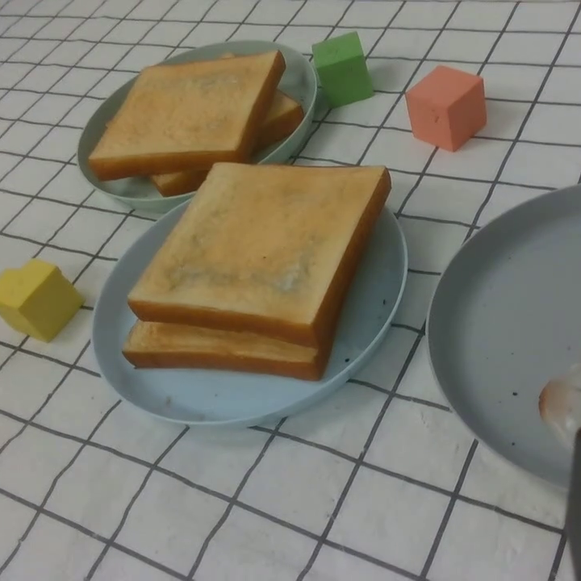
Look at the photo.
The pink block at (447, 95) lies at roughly 456 mm from the camera.
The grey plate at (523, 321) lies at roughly 372 mm from the camera.
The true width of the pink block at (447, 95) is 54 mm.
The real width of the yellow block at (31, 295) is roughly 49 mm.
